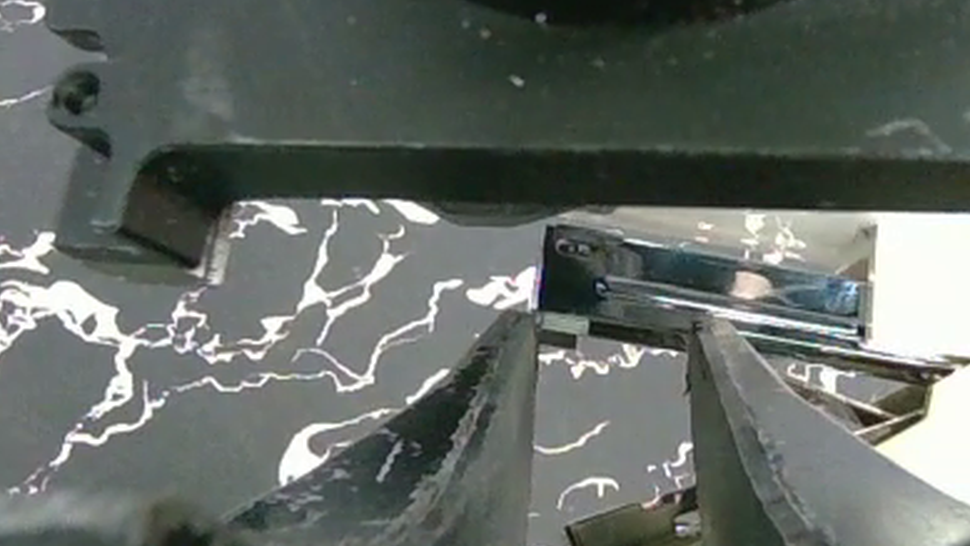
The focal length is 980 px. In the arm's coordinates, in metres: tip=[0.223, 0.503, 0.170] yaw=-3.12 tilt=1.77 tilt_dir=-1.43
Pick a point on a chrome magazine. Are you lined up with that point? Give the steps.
Chrome magazine: pixel (704, 275)
Going straight down, the gripper lands at: (614, 342)
Error right in the picture ~ 0.010 m
Error up in the picture ~ 0.010 m
Picture right, in the arm's axes = (cos(yaw), sin(yaw)) = (cos(-3.12), sin(-3.12)) = (-1.000, -0.022)
Picture up, in the arm's axes = (-sin(yaw), cos(yaw)) = (0.022, -1.000)
Move = error right * picture right + error up * picture up = 0.010 * (-1.000, -0.022) + 0.010 * (0.022, -1.000) = (-0.010, -0.010) m
Goal = tip + move = (0.223, 0.503) + (-0.010, -0.010) = (0.213, 0.493) m
Distance to move = sqrt((-0.010)**2 + (-0.010)**2) = 0.014 m
Lined up (within 0.02 m)? 0.014 < 0.02, so yes
